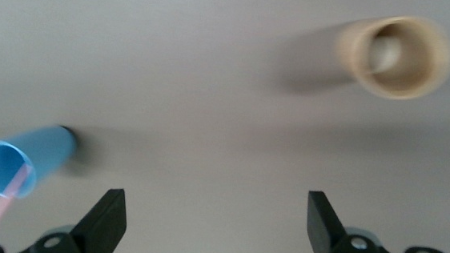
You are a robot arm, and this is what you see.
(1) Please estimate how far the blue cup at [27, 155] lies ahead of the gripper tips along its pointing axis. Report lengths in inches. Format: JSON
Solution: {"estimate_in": 9.0}
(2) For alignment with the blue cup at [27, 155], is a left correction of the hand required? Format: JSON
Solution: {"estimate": true}
